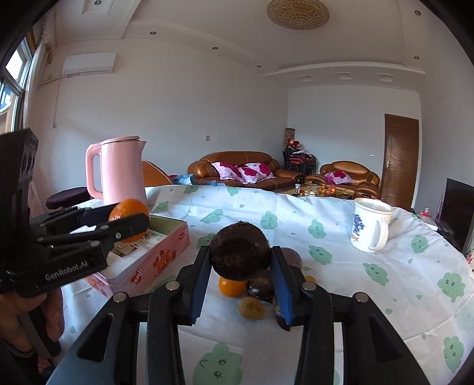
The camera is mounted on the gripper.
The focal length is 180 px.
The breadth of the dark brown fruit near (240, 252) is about 4 centimeters.
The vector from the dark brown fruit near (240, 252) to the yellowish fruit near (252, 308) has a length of 11 centimeters.
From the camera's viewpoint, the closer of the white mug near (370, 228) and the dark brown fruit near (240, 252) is the dark brown fruit.
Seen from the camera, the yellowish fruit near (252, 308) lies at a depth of 18 centimeters.
